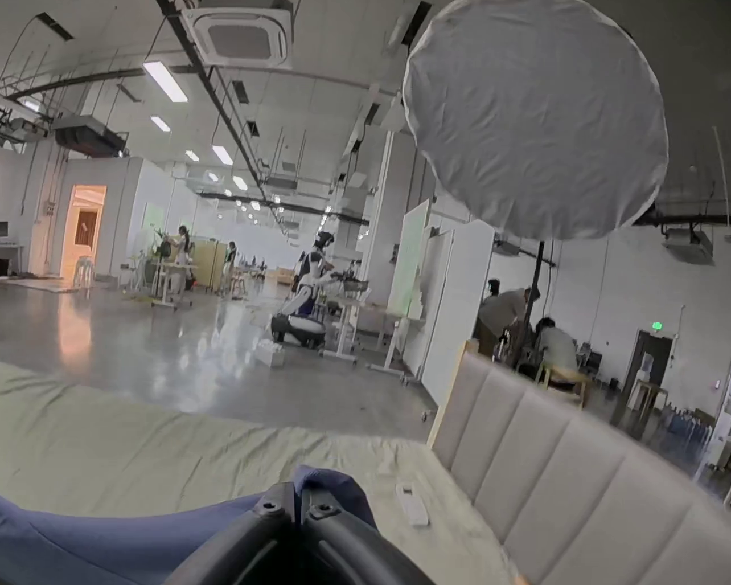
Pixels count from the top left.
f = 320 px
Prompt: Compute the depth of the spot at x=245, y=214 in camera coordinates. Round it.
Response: Roughly 6.9 m

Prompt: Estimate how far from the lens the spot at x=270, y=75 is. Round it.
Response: Roughly 5.6 m

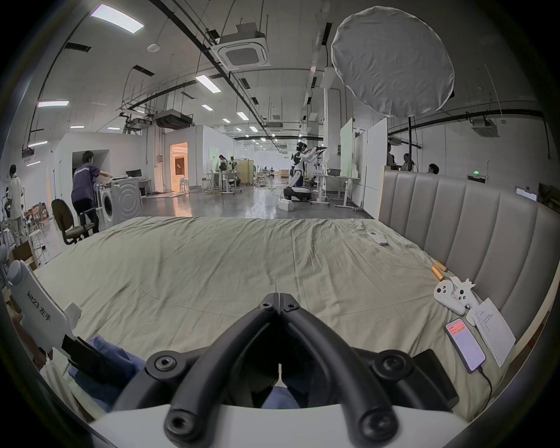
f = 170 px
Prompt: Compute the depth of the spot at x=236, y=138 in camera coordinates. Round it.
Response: Roughly 6.9 m

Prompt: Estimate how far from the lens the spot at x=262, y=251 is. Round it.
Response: Roughly 0.6 m

